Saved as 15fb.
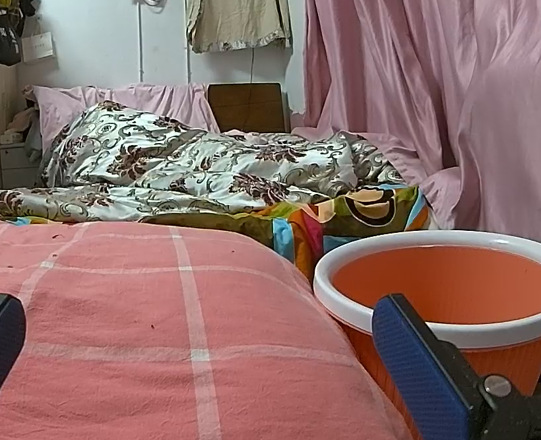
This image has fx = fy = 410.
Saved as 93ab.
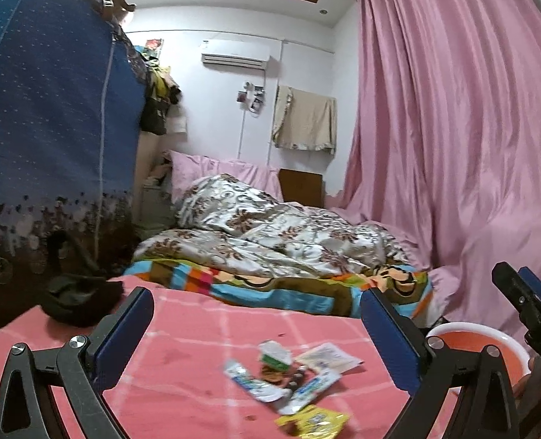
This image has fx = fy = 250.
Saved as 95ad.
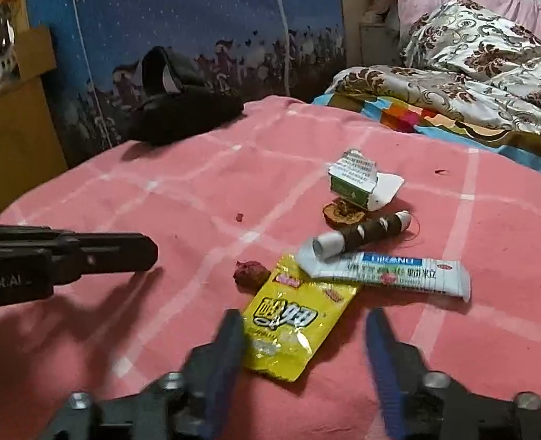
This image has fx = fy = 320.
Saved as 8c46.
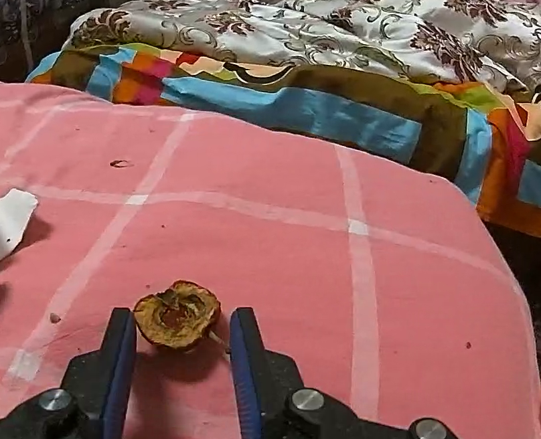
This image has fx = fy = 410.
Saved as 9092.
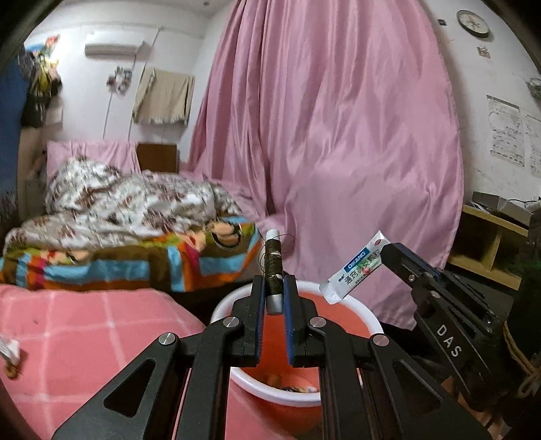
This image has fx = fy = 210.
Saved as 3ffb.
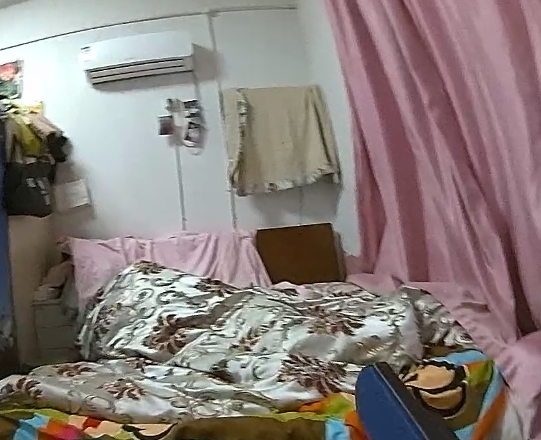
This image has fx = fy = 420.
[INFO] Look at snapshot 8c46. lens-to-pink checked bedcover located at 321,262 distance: 168 mm
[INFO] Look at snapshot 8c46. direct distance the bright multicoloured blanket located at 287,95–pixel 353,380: 482 mm
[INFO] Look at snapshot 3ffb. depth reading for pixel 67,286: 2131 mm
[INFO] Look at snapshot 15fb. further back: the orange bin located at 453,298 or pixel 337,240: Pixel 337,240
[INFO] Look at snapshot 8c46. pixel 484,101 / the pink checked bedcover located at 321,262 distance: 537 mm
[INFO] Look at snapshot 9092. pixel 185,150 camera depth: 2278 mm
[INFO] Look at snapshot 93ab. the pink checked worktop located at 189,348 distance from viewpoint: 262 mm
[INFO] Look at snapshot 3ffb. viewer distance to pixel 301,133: 2834 mm
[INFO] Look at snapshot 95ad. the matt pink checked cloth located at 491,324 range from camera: 103 mm
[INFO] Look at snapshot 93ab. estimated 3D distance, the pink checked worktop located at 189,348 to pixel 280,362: 113 mm
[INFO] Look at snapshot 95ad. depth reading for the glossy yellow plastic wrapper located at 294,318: 120 mm
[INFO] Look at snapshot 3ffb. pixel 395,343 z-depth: 997 mm
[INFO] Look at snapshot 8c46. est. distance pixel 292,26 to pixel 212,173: 703 mm
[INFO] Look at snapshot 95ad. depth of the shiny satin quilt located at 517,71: 758 mm
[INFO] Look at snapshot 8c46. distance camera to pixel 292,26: 801 mm
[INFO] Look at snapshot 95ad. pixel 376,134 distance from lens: 301 mm
